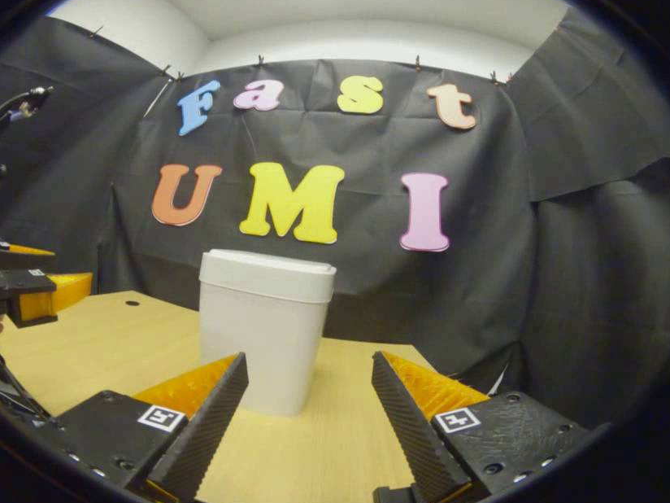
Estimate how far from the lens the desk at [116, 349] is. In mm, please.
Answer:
387 millimetres
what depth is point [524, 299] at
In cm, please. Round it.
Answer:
74 centimetres
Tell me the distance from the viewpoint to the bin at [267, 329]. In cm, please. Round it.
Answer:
33 centimetres
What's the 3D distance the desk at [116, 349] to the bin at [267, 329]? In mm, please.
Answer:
423 millimetres
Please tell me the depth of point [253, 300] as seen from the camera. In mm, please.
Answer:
335 millimetres
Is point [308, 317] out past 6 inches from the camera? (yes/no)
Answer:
yes
